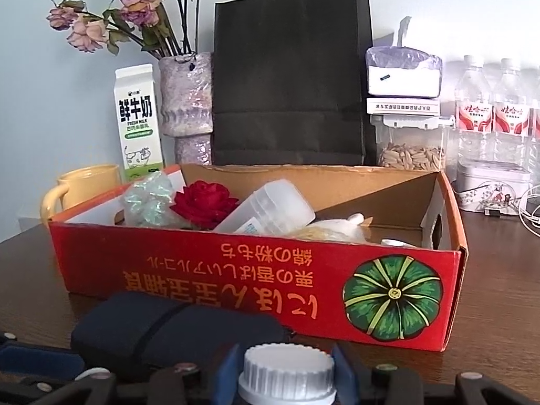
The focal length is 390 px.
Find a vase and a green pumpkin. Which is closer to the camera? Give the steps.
Vase: at (187, 74), depth ~ 59.9 cm
Green pumpkin: at (391, 297), depth ~ 22.4 cm
Compare the depths: 22.4 < 59.9
Closer to the camera: green pumpkin
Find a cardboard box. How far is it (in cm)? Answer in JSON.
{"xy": [356, 292], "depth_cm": 23.0}
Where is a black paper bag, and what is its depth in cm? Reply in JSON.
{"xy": [289, 72], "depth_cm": 55.1}
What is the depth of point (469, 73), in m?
0.514
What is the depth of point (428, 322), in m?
0.223
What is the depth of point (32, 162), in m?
1.035
